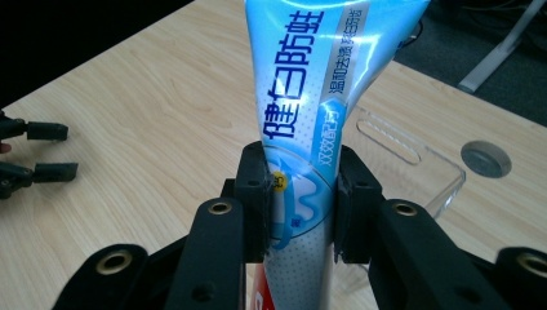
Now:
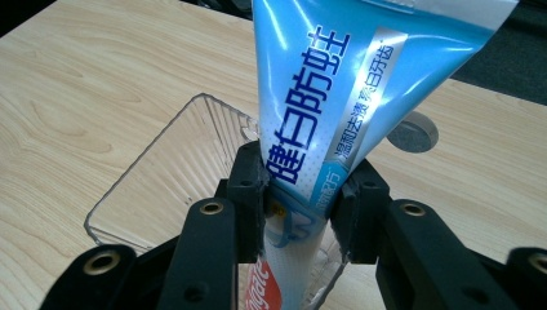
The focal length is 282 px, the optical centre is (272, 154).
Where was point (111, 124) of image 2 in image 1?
[231, 107]
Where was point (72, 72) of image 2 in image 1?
[202, 61]
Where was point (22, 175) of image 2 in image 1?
[163, 132]
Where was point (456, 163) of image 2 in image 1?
[525, 193]
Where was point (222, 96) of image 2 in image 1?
hidden
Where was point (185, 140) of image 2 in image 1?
hidden
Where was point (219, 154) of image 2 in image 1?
hidden
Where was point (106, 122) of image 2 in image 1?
[227, 104]
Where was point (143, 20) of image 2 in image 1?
hidden
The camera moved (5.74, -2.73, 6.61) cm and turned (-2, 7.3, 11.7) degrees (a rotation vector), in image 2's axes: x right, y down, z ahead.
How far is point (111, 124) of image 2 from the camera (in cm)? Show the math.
Same point in image 1: (231, 107)
Lens distortion: small
With the camera's turn undone = (231, 107) rotated by (2, -7.3, -11.7) degrees = (183, 109)
Shift in x = 183 - 111 = 72 px
Pixels from centre = 183 - 272 = -89 px
Depth = (focal length · move right - pixels from centre · move ahead) / shift = (282 · 5.74 - (-89) · 6.61) / 72 = (1618.68 - (-588.29)) / 72 = 2206.97 / 72 = 30.7 cm
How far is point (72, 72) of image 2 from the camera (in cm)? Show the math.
Same point in image 1: (202, 61)
Lens distortion: small
With the camera's turn undone = (202, 61) rotated by (2, -7.3, -11.7) degrees = (142, 66)
Shift in x = 142 - 72 = 70 px
Pixels from centre = 142 - 272 = -130 px
Depth = (focal length · move right - pixels from centre · move ahead) / shift = (282 · 5.74 - (-130) · 6.61) / 70 = (1618.68 - (-859.3)) / 70 = 2477.98 / 70 = 35.4 cm
